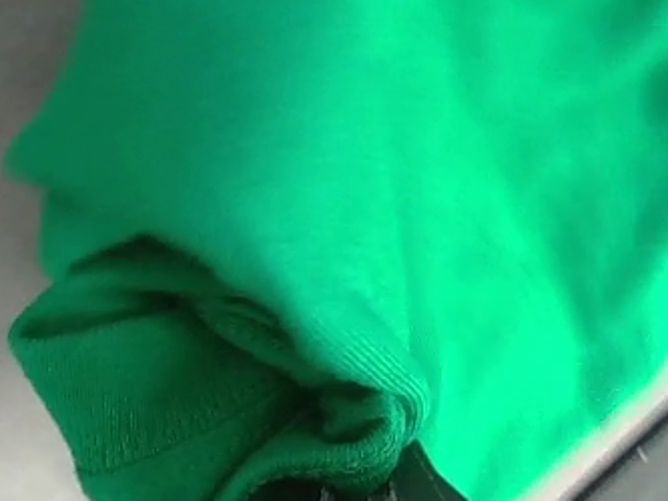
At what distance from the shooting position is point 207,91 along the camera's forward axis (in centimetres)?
12.0

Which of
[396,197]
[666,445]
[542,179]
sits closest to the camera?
[396,197]

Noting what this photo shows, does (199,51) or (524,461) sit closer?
(199,51)

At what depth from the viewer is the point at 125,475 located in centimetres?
12.5

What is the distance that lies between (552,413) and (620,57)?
88 mm

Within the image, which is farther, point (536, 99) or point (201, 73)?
point (536, 99)

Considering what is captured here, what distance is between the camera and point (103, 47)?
125 millimetres

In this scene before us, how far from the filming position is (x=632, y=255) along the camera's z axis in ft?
0.601

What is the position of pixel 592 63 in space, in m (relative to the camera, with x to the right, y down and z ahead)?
(0.053, -0.038, 0.162)

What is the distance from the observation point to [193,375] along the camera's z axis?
0.410ft

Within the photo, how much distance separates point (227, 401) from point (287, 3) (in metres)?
0.063

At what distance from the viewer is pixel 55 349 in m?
0.126

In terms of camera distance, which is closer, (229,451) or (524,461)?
(229,451)

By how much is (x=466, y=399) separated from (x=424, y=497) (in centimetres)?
8.8

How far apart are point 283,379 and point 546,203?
8.3cm

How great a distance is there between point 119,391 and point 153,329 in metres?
0.011

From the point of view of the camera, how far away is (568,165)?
173 millimetres

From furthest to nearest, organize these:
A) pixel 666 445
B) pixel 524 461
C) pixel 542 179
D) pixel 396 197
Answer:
pixel 666 445, pixel 524 461, pixel 542 179, pixel 396 197

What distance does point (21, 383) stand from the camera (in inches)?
6.02

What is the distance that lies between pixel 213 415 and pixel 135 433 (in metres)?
0.013

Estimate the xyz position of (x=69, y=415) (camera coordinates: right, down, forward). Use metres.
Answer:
(-0.042, 0.027, 0.126)

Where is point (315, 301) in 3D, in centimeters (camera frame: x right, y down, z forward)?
(-0.3, 0.8, 11.6)

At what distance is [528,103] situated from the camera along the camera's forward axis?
0.164 m
